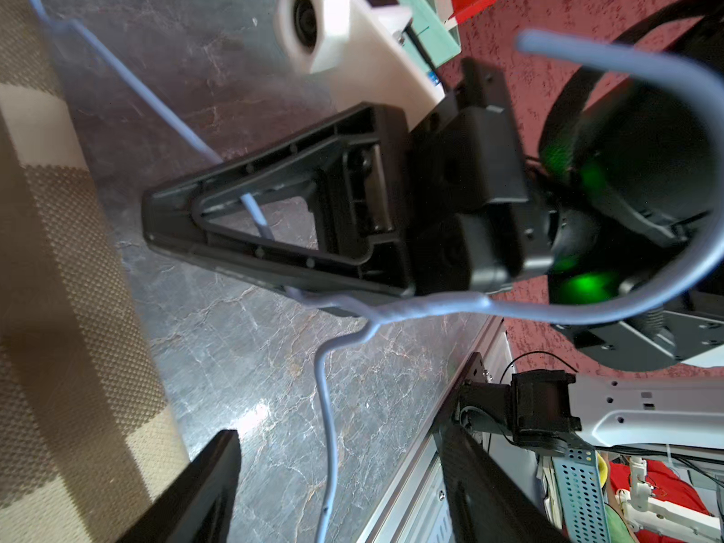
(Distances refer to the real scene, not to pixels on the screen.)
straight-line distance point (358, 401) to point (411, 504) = 0.14m
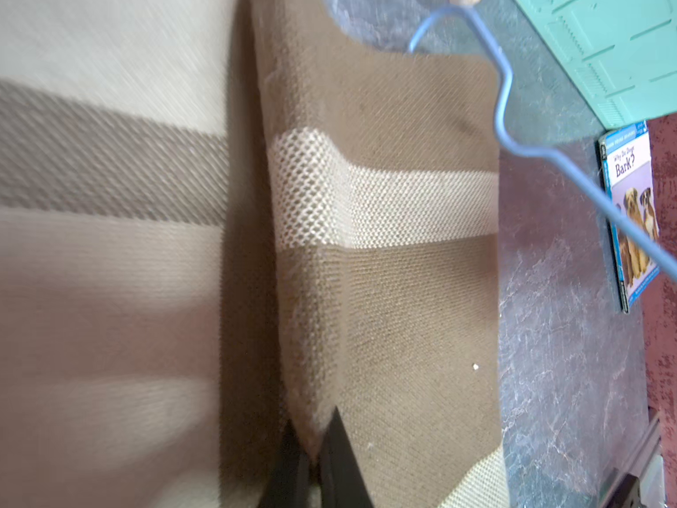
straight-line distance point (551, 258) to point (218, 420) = 0.33m
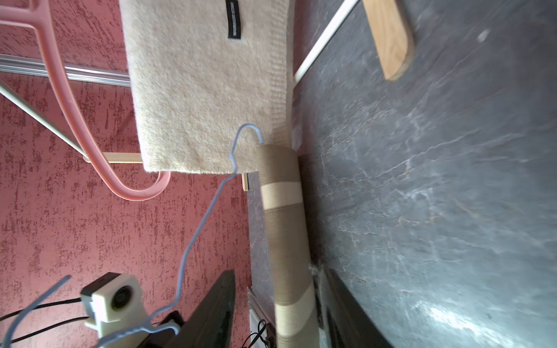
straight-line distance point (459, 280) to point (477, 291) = 0.01m
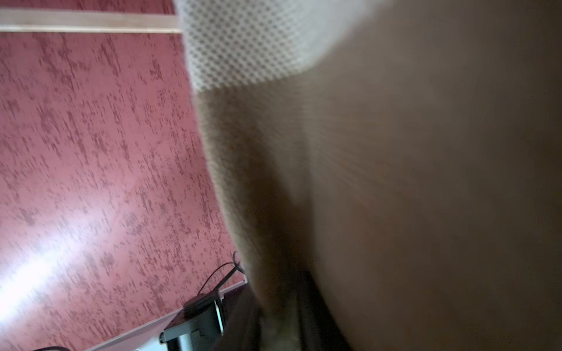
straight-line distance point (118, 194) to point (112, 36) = 0.35m
